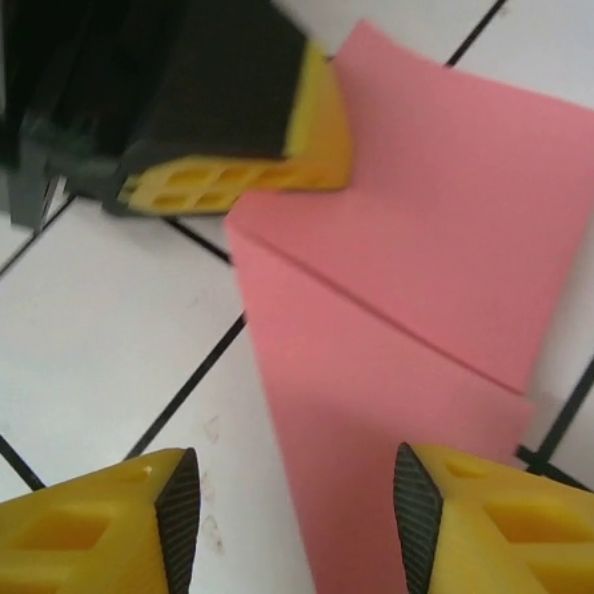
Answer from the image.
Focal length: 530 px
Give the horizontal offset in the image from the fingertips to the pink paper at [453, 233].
right: 2.1 in
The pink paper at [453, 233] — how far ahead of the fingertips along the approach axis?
about 3.7 in
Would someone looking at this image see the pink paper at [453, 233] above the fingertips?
yes
